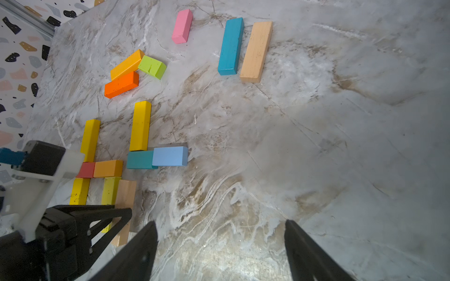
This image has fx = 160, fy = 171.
fingertip move to the light blue block seen at (230, 52) = Right by 0.012 m, up by 0.092 m and forward by 0.227 m.
the short red block seen at (86, 171) left-right offset from the fingertips = Left by 0.279 m.
the short red block seen at (86, 171) range from camera = 0.323 m.
